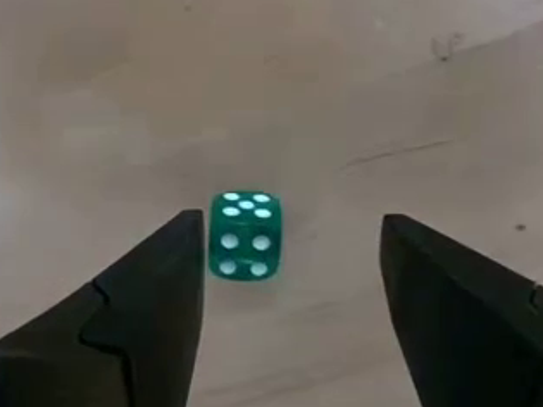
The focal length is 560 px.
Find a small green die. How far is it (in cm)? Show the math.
Location: (245, 235)
Opposite edges: (245, 192), (245, 281)
Apparent size = 281 − 192 = 89 px
Actual size ≈ 1.8 cm
Distance = focal length × actual size ÷ apparent size = 560 × 1.8 ÷ 89 = 11.3 cm
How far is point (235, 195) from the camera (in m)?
0.115
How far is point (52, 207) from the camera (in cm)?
11.8
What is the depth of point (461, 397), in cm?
7.5
